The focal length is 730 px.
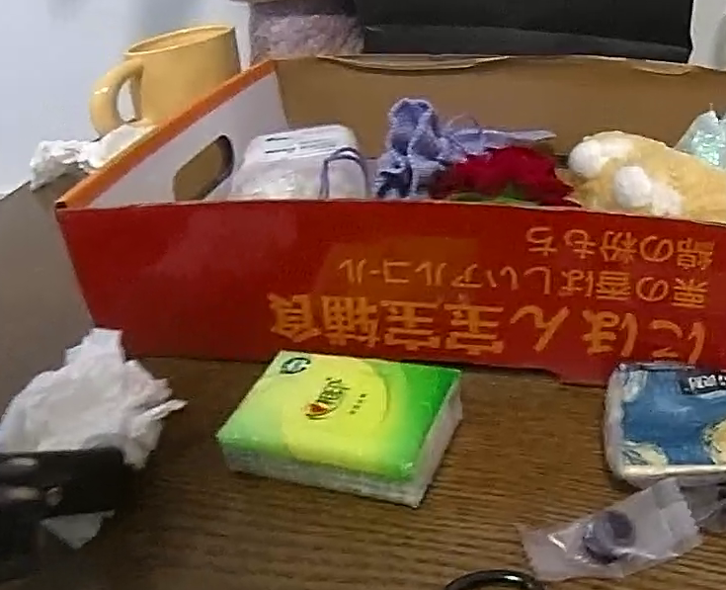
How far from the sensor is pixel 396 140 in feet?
1.101

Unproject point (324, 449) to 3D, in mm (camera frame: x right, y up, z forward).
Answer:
(-12, -45, 215)

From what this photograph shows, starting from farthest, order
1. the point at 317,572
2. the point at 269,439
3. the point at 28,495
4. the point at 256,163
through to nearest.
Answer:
the point at 256,163 → the point at 269,439 → the point at 317,572 → the point at 28,495

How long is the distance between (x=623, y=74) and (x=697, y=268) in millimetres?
228

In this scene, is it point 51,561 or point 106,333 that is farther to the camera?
point 106,333

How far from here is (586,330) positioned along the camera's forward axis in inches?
9.49

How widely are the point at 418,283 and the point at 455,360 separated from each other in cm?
3.5

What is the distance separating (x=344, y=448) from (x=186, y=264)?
0.334 feet

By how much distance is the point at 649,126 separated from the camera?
41.2 cm

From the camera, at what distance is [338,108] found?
46.7 cm

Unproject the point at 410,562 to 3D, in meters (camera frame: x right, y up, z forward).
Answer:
(0.013, -0.075, 0.197)

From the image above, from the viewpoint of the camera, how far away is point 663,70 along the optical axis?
1.292ft

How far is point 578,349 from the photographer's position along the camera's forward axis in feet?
0.806

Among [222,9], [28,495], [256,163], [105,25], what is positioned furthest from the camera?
[105,25]

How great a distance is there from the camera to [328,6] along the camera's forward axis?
61.8cm

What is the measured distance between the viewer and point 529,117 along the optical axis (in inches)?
17.05

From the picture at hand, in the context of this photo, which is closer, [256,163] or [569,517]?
[569,517]

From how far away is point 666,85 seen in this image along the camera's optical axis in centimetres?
39.8

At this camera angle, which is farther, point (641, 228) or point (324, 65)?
point (324, 65)

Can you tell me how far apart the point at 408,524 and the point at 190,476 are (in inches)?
3.09

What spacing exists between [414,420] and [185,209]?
11.2cm

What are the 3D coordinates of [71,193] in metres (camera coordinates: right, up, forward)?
(-0.119, 0.045, 0.284)

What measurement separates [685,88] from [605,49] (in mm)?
138
